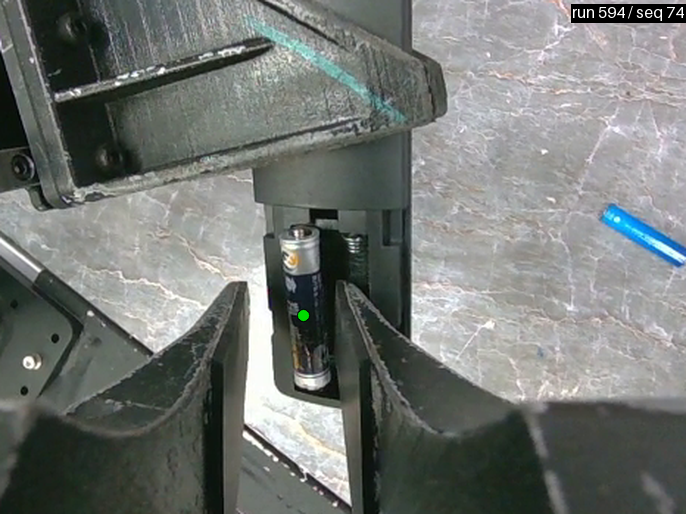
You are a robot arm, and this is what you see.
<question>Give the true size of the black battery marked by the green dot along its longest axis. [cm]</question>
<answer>4.3 centimetres</answer>
